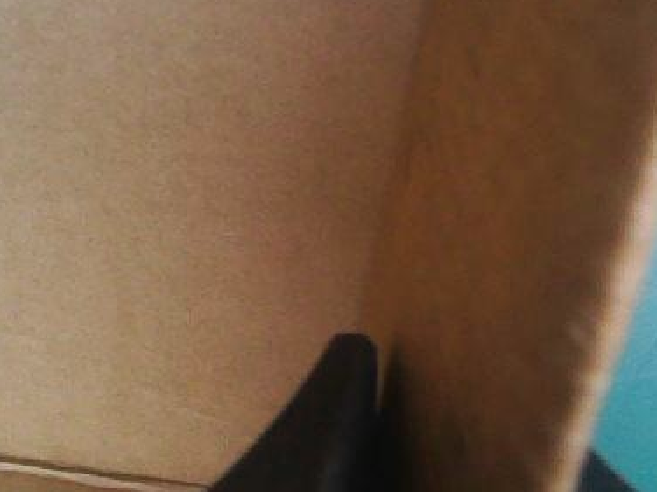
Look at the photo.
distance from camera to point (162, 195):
18.8 cm
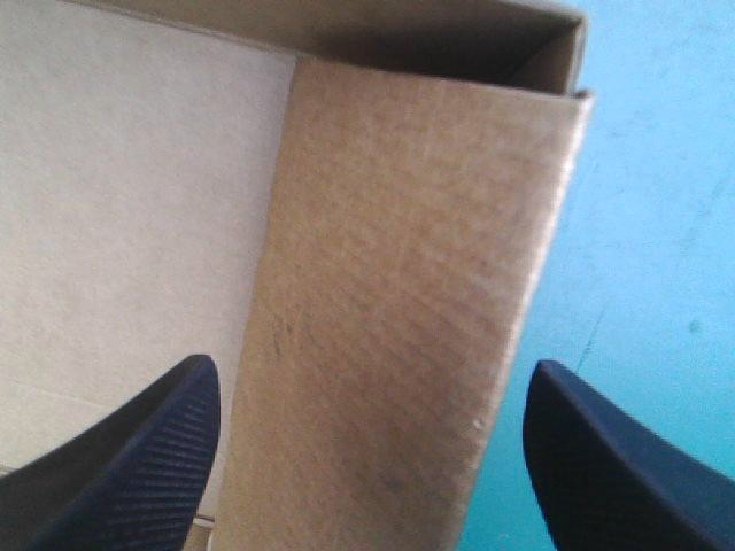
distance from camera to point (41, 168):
20.6 cm
